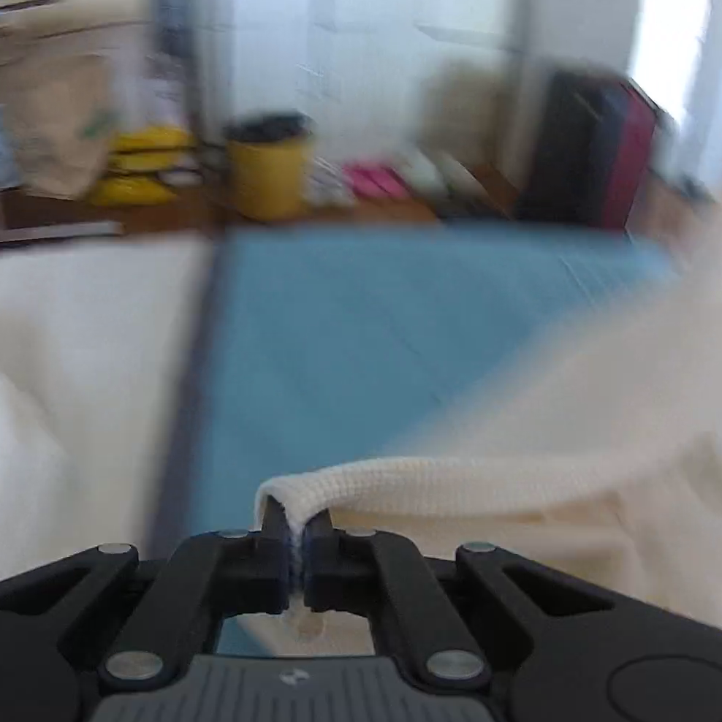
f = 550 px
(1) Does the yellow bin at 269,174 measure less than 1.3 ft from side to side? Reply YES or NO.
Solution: YES
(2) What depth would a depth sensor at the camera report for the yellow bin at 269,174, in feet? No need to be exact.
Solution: 4 ft
